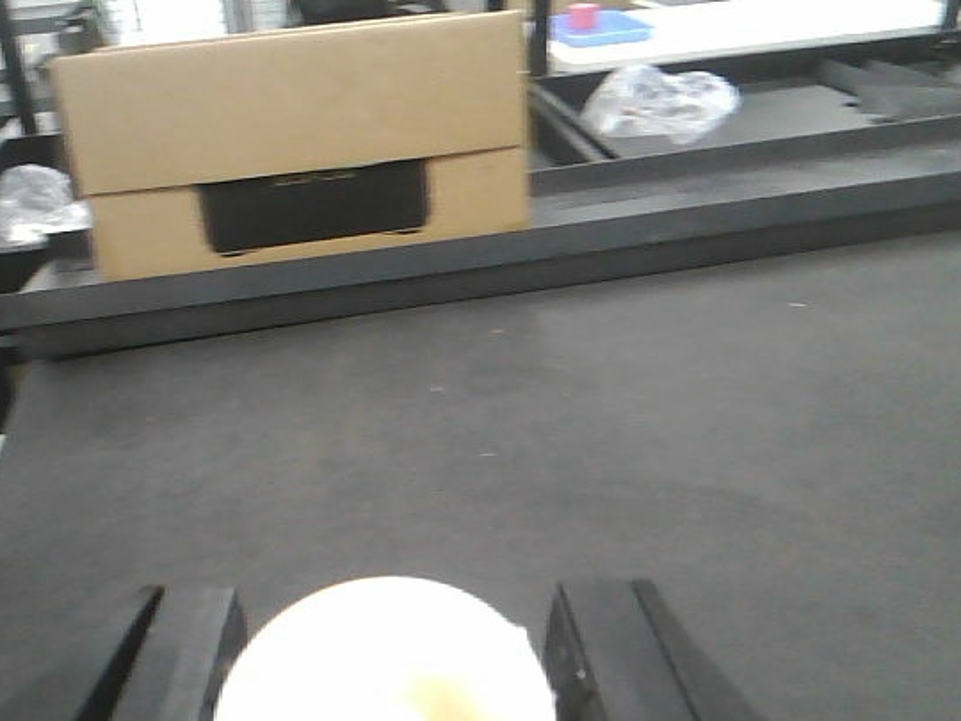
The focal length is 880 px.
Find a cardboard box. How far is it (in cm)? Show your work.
Location: (344, 137)
Endpoints: (73, 169), (526, 117)
Apparent span = √((526 − 73)² + (169 − 117)²) = 456 px
Physical span ≈ 46.1 cm
Distance = focal length × physical span ÷ apparent span = 880 × 46.1 ÷ 456 = 89.0 cm
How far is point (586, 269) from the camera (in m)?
1.00
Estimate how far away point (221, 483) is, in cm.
74.2
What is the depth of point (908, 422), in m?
0.75
